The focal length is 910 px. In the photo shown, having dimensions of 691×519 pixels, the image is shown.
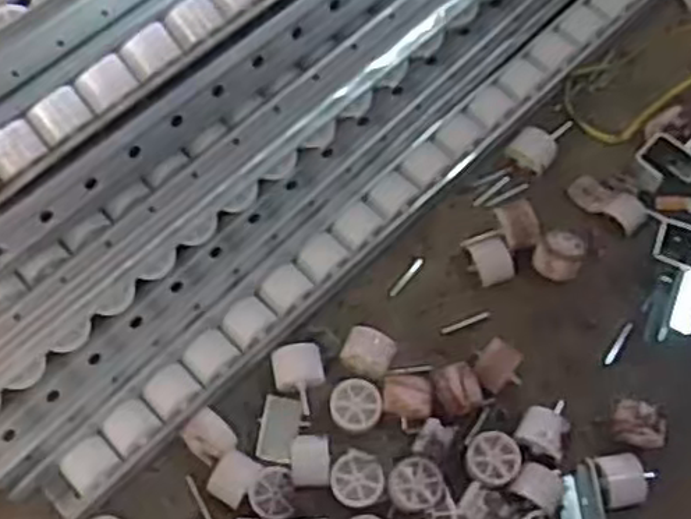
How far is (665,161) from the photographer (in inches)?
28.38

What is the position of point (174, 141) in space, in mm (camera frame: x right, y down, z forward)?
(-119, -82, 633)

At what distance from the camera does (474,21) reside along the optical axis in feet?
2.272

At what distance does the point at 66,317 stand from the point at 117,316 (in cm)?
3.9

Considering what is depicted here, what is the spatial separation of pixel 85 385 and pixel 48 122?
0.173 m

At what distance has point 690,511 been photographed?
2.041 feet

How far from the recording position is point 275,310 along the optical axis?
2.119 feet

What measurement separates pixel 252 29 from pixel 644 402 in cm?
37.0

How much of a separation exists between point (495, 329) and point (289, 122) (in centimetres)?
21.3

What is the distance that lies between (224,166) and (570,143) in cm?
29.5

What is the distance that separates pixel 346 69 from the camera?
2.074 ft

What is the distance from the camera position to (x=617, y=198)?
28.37 inches

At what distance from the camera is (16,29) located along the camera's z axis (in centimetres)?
58.8

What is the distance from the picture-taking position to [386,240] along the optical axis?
68.2cm

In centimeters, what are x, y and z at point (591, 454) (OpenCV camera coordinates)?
(17.0, 13.5, 64.2)

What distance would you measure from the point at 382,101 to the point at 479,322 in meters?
0.178

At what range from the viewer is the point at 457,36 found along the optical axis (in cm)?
69.1

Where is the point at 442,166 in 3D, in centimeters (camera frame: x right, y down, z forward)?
(7.2, -7.0, 69.3)

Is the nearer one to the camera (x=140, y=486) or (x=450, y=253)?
(x=140, y=486)

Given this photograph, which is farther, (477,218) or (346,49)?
(477,218)
